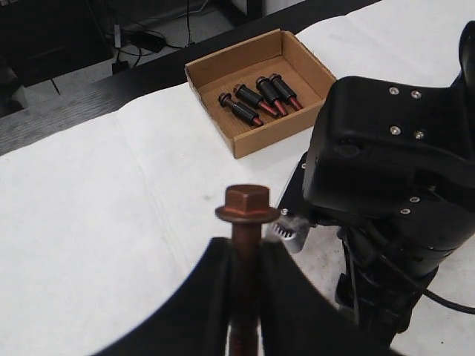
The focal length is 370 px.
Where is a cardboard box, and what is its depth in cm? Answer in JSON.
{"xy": [276, 51], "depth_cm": 54.5}
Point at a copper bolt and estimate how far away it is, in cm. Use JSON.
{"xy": [246, 209], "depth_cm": 10.6}
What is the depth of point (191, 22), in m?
1.85
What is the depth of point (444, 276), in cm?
35.0
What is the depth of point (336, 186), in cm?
18.6
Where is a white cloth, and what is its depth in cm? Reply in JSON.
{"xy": [109, 200], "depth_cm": 42.4}
